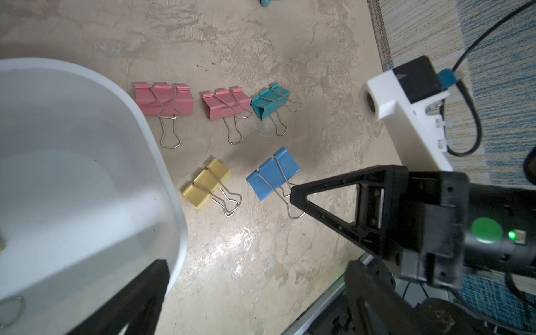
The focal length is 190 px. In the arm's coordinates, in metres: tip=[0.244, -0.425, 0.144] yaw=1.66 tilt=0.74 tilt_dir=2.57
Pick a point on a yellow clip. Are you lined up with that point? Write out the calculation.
Yellow clip: at (206, 183)
Going straight down, the gripper lands at: (203, 222)
Offset right in the image ≈ -0.001 m
Offset up in the image ≈ 0.039 m
Image right, in the arm's axes = (cos(yaw), sin(yaw)) = (cos(1.66), sin(1.66)) = (-0.089, 0.996)
Image up, in the arm's axes = (-sin(yaw), cos(yaw)) = (-0.996, -0.089)
Move = offset right * image right + offset up * image up = -0.001 * (-0.089, 0.996) + 0.039 * (-0.996, -0.089) = (-0.039, -0.004) m
Target = tip + move = (0.244, -0.425) + (-0.039, -0.004) = (0.205, -0.429) m
Length of the move = sqrt((-0.039)^2 + (-0.004)^2) = 0.039 m
Lined up (within 0.02 m)? 0.039 >= 0.02, so no
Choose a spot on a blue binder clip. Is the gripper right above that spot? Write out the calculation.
Blue binder clip: at (272, 173)
Going straight down, the gripper lands at: (203, 222)
Offset right in the image ≈ 0.064 m
Offset up in the image ≈ 0.049 m
Image right, in the arm's axes = (cos(yaw), sin(yaw)) = (cos(1.66), sin(1.66)) = (-0.089, 0.996)
Image up, in the arm's axes = (-sin(yaw), cos(yaw)) = (-0.996, -0.089)
Move = offset right * image right + offset up * image up = 0.064 * (-0.089, 0.996) + 0.049 * (-0.996, -0.089) = (-0.054, 0.059) m
Target = tip + move = (0.244, -0.425) + (-0.054, 0.059) = (0.190, -0.366) m
Length of the move = sqrt((-0.054)^2 + 0.059^2) = 0.080 m
Lined up (within 0.02 m)? 0.080 >= 0.02, so no
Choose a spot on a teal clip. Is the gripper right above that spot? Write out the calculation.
Teal clip: at (270, 103)
Going straight down, the gripper lands at: (203, 222)
Offset right in the image ≈ 0.073 m
Offset up in the image ≈ 0.131 m
Image right, in the arm's axes = (cos(yaw), sin(yaw)) = (cos(1.66), sin(1.66)) = (-0.089, 0.996)
Image up, in the arm's axes = (-sin(yaw), cos(yaw)) = (-0.996, -0.089)
Move = offset right * image right + offset up * image up = 0.073 * (-0.089, 0.996) + 0.131 * (-0.996, -0.089) = (-0.137, 0.061) m
Target = tip + move = (0.244, -0.425) + (-0.137, 0.061) = (0.107, -0.364) m
Length of the move = sqrt((-0.137)^2 + 0.061^2) = 0.150 m
Lined up (within 0.02 m)? 0.150 >= 0.02, so no
